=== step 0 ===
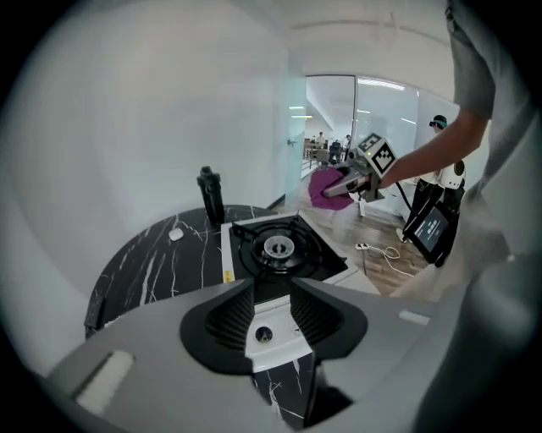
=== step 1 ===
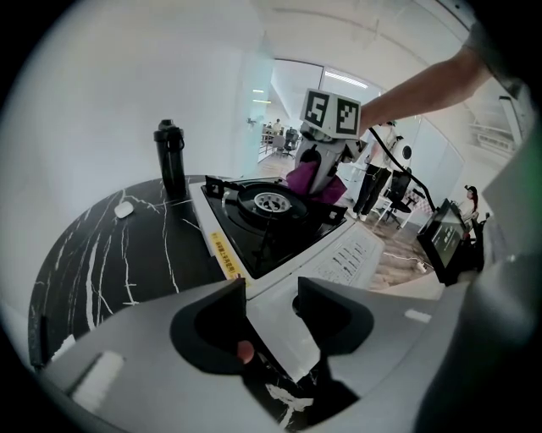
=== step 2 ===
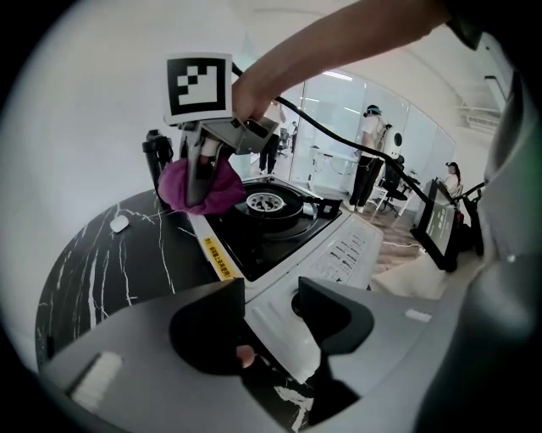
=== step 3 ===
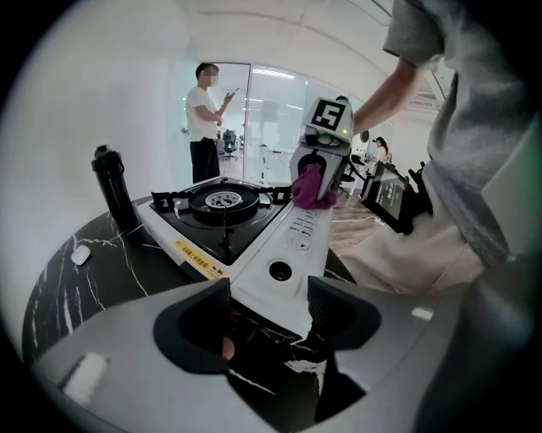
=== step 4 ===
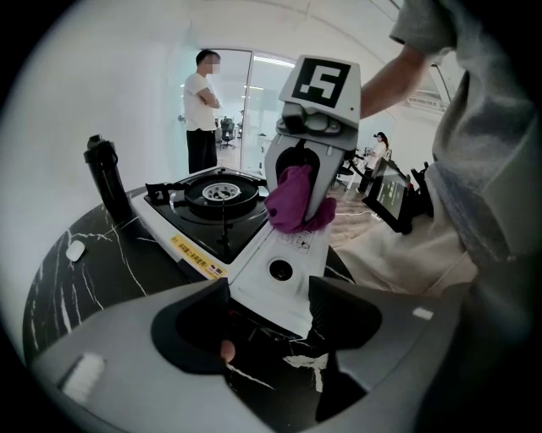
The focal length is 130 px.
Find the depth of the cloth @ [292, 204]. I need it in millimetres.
133
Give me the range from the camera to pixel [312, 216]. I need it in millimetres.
160
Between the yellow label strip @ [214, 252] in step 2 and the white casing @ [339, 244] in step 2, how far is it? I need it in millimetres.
153
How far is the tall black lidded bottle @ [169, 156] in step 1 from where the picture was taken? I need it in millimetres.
280
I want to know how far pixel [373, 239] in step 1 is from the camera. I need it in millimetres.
179
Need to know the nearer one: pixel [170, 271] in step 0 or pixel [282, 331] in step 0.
pixel [282, 331] in step 0
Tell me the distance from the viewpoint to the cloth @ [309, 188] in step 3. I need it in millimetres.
210
